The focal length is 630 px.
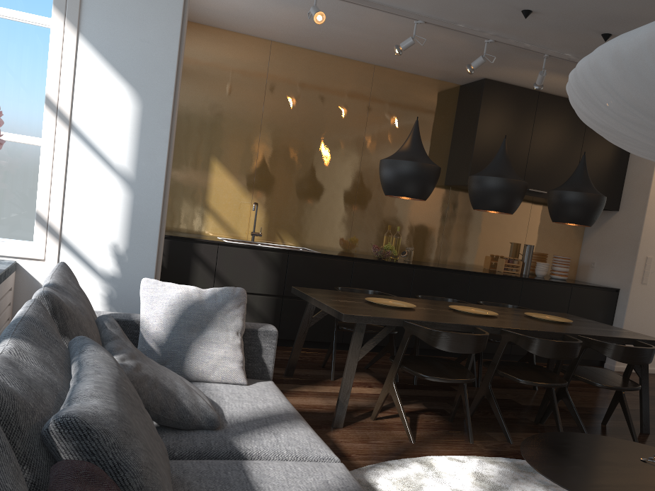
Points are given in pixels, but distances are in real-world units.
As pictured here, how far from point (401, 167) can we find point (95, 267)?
6.55 ft

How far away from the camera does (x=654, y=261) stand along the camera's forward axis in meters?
6.78

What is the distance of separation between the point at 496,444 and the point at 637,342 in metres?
1.36

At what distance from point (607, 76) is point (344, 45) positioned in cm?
482

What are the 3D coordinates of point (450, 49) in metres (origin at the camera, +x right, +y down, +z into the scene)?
(1.06, -1.69, 5.56)

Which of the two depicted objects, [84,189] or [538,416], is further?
[538,416]

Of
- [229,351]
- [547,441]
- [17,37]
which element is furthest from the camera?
[17,37]

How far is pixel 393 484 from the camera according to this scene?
2869 millimetres

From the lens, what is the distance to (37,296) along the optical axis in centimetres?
177

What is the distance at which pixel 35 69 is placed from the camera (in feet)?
63.2

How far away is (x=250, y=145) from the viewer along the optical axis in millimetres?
6096

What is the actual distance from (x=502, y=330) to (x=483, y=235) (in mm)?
3246

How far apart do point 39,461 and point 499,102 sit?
6.10 metres

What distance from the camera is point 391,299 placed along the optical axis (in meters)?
4.48

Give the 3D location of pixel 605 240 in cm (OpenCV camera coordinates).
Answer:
(316, -6, 715)

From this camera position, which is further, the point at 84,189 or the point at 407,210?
the point at 407,210

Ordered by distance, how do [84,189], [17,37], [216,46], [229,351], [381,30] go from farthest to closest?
[17,37]
[216,46]
[381,30]
[84,189]
[229,351]

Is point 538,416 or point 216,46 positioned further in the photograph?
point 216,46

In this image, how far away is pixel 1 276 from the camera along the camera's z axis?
250cm

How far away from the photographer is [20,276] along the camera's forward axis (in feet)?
9.62

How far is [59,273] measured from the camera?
2.35 metres

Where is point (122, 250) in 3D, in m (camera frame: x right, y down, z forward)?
(-1.01, 0.02, 3.07)

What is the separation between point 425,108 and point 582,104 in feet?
17.1
